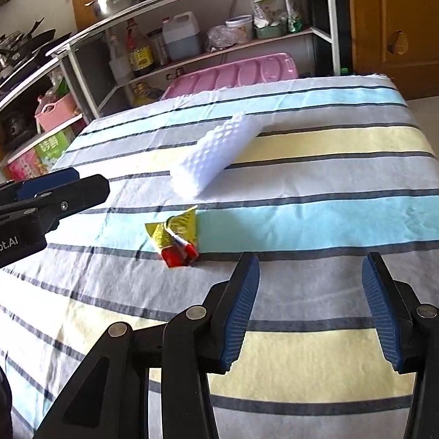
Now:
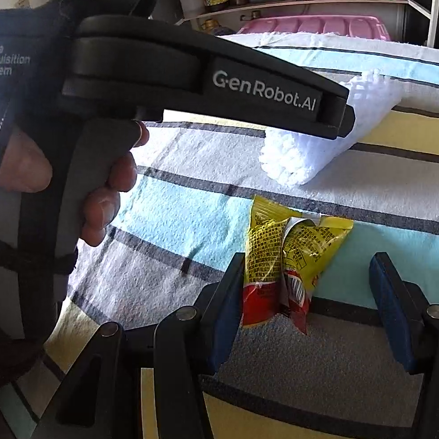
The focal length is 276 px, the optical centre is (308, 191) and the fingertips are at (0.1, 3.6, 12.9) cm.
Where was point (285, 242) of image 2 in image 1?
[167, 227]
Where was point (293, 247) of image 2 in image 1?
[172, 229]
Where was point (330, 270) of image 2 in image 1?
[200, 236]
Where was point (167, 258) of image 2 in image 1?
[127, 253]
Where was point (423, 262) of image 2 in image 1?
[268, 223]
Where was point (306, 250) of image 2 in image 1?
[179, 229]
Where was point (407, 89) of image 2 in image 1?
[274, 117]
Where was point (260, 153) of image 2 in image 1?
[172, 184]
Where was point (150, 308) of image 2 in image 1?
[119, 283]
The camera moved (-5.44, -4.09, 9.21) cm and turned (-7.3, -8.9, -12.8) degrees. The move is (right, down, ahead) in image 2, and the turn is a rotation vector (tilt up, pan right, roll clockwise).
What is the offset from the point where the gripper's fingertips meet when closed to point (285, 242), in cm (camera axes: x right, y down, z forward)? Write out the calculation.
Same point in image 1: (167, 227)
Lens distortion: significant, but it mostly cancels in the depth
Without the rotation = (167, 227) rotated by (7.3, 8.9, 12.8) degrees = (217, 165)
Disparity in y = 165 - 242 = -77 px
Pixels from centre = 165 - 191 = -26 px
Depth = (focal length * move down - pixels from centre * move ahead) / disparity = (276 * (-4.09) - (-26) * 9.21) / (-77) = (-1128.84 - (-239.46)) / (-77) = -889.38 / (-77) = 11.6 cm
Right of the camera = (x - centre x) * depth / focal length = (285 - 308) * 11.6 / 276 = -1.0 cm
Down from the camera = (y - centre y) * depth / focal length = (242 - 191) * 11.6 / 276 = 2.1 cm
Offset = (right, down, depth) - fingertips = (-1.0, 2.1, 11.6) - (0.1, 3.6, 12.9) = (-1.1, -1.5, -1.3) cm
If I closed now, would that point be between the fingertips? maybe
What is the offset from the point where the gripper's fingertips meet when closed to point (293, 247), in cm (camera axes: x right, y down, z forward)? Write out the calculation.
Same point in image 1: (172, 229)
Lens distortion: significant, but it mostly cancels in the depth
Without the rotation = (172, 229) rotated by (7.3, 8.9, 12.8) degrees = (221, 168)
Disparity in y = 168 - 247 = -79 px
Pixels from centre = 168 - 191 = -23 px
Depth = (focal length * move down - pixels from centre * move ahead) / disparity = (276 * (-4.09) - (-23) * 9.21) / (-79) = (-1128.84 - (-211.83)) / (-79) = -917.01 / (-79) = 11.6 cm
Right of the camera = (x - centre x) * depth / focal length = (293 - 308) * 11.6 / 276 = -0.6 cm
Down from the camera = (y - centre y) * depth / focal length = (247 - 191) * 11.6 / 276 = 2.4 cm
Offset = (right, down, depth) - fingertips = (-0.6, 2.4, 11.6) - (0.1, 3.6, 12.9) = (-0.7, -1.2, -1.3) cm
If I closed now, would that point be between the fingertips? maybe
